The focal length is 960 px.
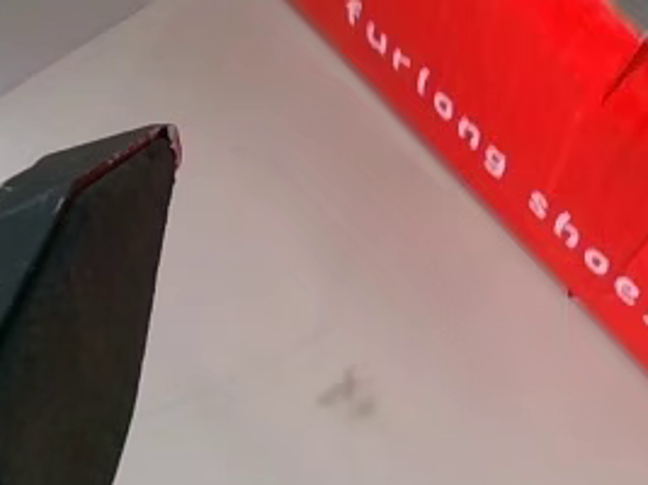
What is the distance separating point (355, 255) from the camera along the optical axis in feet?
0.726

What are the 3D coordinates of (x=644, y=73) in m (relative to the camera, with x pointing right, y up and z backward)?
(0.057, 0.030, -0.163)

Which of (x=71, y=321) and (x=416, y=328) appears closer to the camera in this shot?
(x=71, y=321)

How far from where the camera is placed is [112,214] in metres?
0.085

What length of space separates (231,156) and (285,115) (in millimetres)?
17

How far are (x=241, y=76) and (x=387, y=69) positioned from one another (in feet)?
0.123

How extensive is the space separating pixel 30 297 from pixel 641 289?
6.12 inches

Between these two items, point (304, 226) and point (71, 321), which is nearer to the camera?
point (71, 321)

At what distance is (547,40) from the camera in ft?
0.584

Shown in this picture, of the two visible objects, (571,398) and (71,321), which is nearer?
(71,321)

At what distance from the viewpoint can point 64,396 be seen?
0.247 ft

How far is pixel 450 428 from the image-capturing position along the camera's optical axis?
0.204m

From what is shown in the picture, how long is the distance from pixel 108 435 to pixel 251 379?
12.3 centimetres

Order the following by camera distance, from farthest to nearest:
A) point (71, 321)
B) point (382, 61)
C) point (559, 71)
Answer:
point (382, 61) → point (559, 71) → point (71, 321)

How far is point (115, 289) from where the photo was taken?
0.086m

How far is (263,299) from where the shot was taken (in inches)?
8.47

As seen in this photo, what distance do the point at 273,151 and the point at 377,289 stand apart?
4.3cm

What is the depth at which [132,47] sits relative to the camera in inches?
9.56

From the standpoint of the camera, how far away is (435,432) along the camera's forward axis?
0.203 m

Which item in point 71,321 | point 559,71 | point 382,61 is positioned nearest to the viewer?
point 71,321

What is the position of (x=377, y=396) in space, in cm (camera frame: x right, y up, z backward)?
(1.2, -3.2, -20.6)

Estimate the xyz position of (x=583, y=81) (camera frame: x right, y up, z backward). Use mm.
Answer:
(49, 31, -176)
